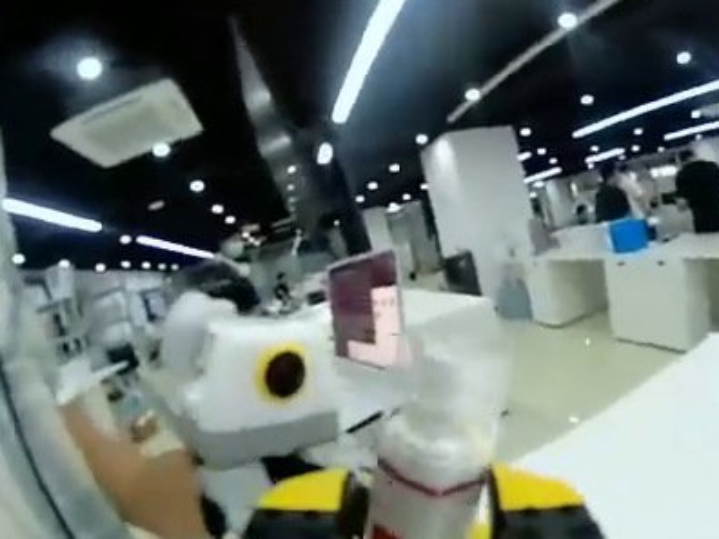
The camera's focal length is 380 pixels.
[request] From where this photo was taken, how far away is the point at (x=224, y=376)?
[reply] 14.4 centimetres.
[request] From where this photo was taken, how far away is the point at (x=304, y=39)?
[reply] 248.9 centimetres.
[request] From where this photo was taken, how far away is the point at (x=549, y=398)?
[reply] 215.5 centimetres.
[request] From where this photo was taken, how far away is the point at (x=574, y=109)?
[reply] 451.0 centimetres.
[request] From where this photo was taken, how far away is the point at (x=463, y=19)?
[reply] 247.6 centimetres.
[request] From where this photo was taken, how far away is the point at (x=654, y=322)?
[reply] 222.5 centimetres.
